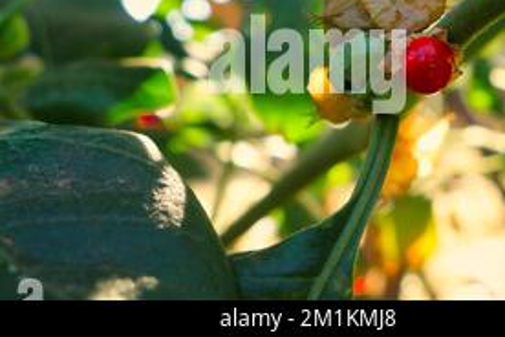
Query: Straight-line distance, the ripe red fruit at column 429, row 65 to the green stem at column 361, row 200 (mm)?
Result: Somewhere around 19 millimeters.
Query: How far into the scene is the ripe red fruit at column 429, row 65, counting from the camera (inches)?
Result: Approximately 7 inches.
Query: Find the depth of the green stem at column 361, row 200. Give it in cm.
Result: That's 18 centimeters.
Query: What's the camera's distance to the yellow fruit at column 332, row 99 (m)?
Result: It's about 0.18 meters away.
